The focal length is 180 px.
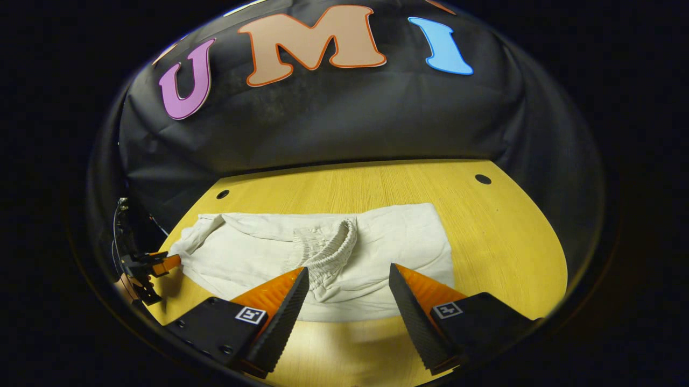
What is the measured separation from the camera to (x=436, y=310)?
0.207 ft

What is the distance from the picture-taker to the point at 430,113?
16.17 inches

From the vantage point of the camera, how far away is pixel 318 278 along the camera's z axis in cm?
21.0

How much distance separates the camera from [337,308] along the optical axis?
0.19m

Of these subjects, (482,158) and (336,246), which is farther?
(482,158)

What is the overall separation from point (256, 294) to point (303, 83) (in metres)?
0.52

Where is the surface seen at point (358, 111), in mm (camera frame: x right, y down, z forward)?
(38, -281, 437)

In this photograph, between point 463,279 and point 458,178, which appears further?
point 458,178

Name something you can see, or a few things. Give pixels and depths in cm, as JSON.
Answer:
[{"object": "cream cotton trousers", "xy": [377, 242], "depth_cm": 26.8}]

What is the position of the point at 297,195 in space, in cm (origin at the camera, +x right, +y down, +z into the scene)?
(-13.8, -0.8, 48.7)

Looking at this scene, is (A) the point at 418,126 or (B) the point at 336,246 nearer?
(B) the point at 336,246

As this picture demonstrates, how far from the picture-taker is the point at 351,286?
197mm

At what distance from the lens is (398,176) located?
1.624ft

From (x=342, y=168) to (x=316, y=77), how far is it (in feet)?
1.15

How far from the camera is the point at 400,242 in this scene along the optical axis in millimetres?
258

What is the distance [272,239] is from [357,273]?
19.7cm

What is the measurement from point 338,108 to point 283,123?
17.3cm

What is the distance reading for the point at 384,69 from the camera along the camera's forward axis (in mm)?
338
